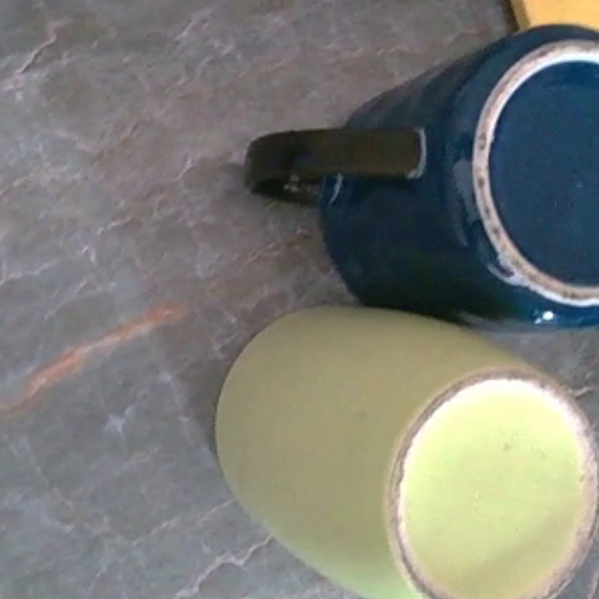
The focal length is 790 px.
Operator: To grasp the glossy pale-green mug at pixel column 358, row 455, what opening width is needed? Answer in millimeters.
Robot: 71 millimeters
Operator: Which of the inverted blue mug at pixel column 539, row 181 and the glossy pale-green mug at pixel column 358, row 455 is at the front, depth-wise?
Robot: the glossy pale-green mug
